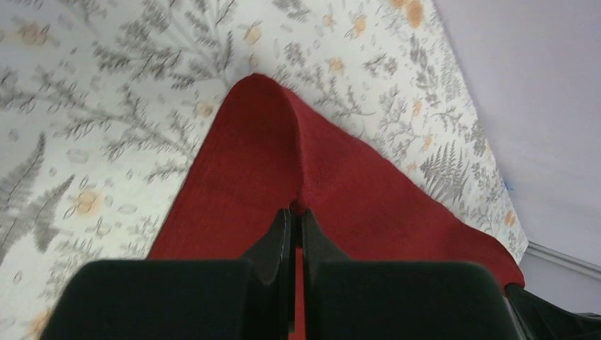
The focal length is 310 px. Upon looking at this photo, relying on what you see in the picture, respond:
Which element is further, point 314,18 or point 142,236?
point 314,18

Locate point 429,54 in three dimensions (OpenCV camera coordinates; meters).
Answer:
(0.154, -0.144, 0.366)

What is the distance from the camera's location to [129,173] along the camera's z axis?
7.88 inches

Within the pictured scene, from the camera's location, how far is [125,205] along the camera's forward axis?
0.203 m

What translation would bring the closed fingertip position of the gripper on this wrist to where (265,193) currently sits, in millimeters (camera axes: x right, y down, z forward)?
(-27, -3, 96)

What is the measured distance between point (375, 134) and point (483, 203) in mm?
375

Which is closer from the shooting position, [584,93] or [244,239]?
[244,239]

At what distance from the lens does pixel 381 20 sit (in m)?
0.304

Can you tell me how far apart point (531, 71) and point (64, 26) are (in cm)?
44.8

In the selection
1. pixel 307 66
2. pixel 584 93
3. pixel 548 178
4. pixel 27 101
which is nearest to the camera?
pixel 27 101

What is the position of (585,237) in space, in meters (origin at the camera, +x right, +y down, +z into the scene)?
(0.619, 0.141, 0.659)

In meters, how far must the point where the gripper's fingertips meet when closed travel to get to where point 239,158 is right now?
0.105

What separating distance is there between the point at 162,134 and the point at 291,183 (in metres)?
0.103

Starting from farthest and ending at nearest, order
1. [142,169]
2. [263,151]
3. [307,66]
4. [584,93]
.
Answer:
1. [584,93]
2. [307,66]
3. [263,151]
4. [142,169]

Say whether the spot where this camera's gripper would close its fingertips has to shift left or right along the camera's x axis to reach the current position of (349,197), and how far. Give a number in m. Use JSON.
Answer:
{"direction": "right", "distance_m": 0.047}

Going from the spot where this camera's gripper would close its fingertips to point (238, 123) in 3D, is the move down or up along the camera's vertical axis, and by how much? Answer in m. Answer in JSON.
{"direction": "up", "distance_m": 0.057}

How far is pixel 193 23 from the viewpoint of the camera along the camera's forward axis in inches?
7.93

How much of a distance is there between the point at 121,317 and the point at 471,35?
1.425 ft

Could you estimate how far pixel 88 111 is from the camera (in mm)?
179

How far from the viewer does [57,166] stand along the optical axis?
0.176 m

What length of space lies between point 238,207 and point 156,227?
0.198ft

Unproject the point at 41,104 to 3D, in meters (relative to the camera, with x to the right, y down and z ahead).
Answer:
(-0.143, -0.038, 0.165)

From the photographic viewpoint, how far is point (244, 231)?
0.798 ft

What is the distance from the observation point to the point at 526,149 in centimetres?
49.4

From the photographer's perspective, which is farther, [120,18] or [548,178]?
[548,178]

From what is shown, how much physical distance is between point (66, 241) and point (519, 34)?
17.62 inches

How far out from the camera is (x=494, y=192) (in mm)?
601
